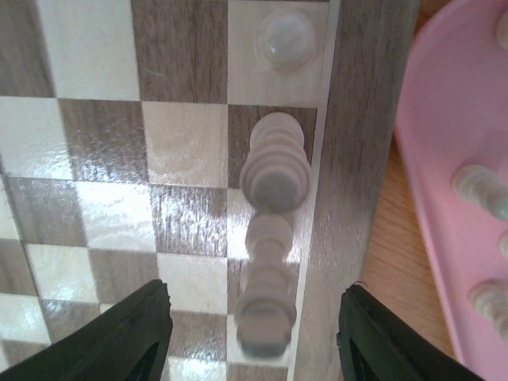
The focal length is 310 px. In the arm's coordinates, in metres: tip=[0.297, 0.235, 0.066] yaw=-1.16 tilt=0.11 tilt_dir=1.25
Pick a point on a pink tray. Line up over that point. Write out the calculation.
Pink tray: at (452, 115)
Where the gripper would land: (257, 300)
Offset right in the image ≈ 0.072 m
Offset up in the image ≈ 0.049 m
Image right, in the arm's axes = (cos(yaw), sin(yaw)) = (cos(-1.16), sin(-1.16)) = (0.399, -0.917)
Image up, in the arm's axes = (-sin(yaw), cos(yaw)) = (0.917, 0.399)
Move = offset right × image right + offset up × image up = 0.072 × (0.399, -0.917) + 0.049 × (0.917, 0.399) = (0.074, -0.046) m
New position = tip + move = (0.297, 0.235) + (0.074, -0.046) = (0.371, 0.189) m
Distance to move = √(0.074² + (-0.046)²) = 0.087 m
Lined up before the move (within 0.02 m)? 0.087 ≥ 0.02, so no
